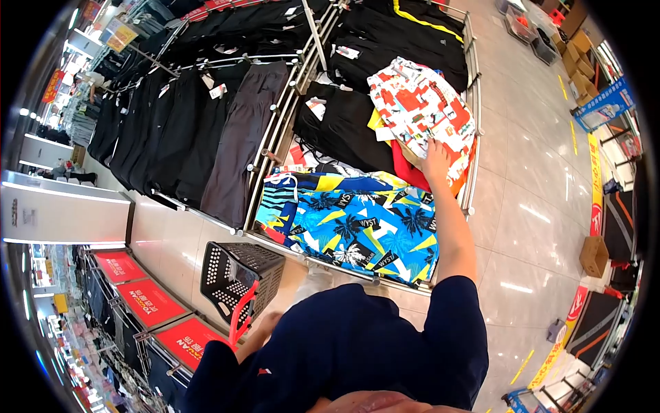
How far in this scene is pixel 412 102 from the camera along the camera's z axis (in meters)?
0.597

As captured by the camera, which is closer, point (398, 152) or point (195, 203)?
point (398, 152)

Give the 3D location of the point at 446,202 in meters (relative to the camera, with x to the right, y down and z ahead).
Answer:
(0.282, -0.011, 0.445)

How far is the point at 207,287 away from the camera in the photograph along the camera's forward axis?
1.109m

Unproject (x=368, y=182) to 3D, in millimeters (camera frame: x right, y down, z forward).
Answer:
(128, -78, 657)

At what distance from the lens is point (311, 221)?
0.674 metres

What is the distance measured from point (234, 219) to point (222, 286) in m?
0.796

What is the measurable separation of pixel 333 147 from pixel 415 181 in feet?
0.999

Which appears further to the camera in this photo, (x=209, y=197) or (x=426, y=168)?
(x=209, y=197)

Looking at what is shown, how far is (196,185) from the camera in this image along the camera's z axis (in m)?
0.779

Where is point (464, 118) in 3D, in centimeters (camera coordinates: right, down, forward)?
(47.8, -30.7, 57.5)

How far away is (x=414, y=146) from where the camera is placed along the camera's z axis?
2.057 ft

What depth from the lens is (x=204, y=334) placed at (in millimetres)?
1260

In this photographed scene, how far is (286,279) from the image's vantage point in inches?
55.57

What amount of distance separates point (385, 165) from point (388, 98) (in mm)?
238

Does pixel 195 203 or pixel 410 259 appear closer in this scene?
pixel 410 259

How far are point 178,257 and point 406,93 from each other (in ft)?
6.943

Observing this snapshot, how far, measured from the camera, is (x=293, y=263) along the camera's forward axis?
1.415m

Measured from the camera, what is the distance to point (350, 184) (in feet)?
2.178

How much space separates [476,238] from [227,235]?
1996mm

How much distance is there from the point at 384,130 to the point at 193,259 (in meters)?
1.862
